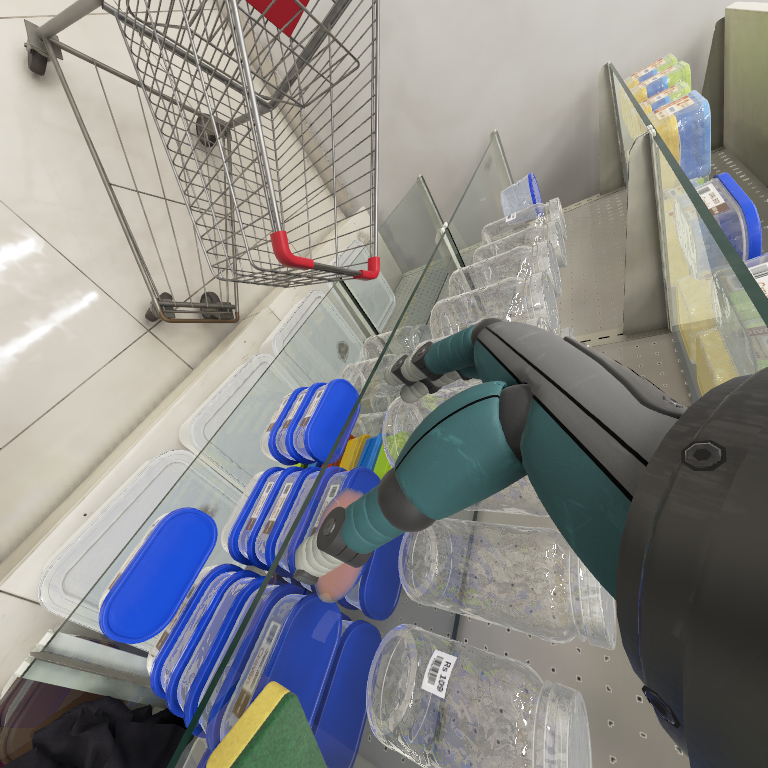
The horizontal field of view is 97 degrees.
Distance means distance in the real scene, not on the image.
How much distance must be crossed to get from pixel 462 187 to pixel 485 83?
1.210ft

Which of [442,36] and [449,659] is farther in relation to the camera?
[442,36]

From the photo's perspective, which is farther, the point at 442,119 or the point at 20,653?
the point at 442,119

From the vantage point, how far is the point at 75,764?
1.347 feet

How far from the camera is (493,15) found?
1.162 metres

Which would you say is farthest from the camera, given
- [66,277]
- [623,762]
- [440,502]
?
[66,277]

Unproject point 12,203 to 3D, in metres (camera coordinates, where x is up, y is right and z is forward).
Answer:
(0.446, -0.918, 0.829)

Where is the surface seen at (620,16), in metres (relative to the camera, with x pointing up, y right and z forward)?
(1.176, 0.757, 1.073)

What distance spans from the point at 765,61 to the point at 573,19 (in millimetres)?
610

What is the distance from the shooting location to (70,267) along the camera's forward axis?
89.9 centimetres

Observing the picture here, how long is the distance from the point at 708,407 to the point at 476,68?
5.714 feet

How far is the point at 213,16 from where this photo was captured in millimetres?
1373

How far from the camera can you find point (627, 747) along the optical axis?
15.20 inches

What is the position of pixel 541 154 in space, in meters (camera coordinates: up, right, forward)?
(0.951, 0.653, 1.390)

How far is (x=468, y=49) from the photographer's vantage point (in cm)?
124.2

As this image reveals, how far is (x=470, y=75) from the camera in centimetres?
129.1

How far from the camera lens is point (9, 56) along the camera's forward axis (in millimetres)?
863

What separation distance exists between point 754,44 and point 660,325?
2.520 ft

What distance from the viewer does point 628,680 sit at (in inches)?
16.57

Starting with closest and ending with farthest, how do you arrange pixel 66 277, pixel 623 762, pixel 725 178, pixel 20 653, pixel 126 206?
pixel 623 762 → pixel 725 178 → pixel 20 653 → pixel 66 277 → pixel 126 206

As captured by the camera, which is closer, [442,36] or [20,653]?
[20,653]

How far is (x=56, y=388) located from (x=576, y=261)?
1553mm

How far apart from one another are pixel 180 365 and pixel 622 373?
1238 mm
